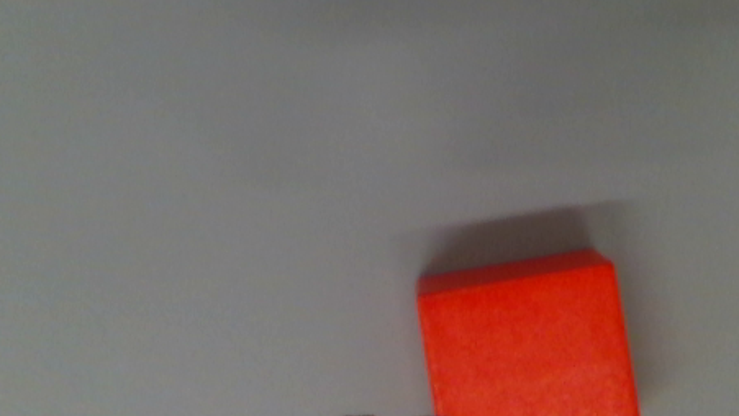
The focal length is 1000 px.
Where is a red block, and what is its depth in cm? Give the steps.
Pixel: (530, 367)
Endpoints: (429, 385), (629, 351)
Size in pixels = √((629 - 429)² + (385 - 351)²) = 203 px
Physical size ≈ 4.6 cm
Depth = focal length × physical size / size in pixels = 1000 × 4.6 / 203 = 22.7 cm
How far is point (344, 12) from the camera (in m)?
0.242
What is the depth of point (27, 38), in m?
0.241
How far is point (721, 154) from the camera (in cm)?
24.3
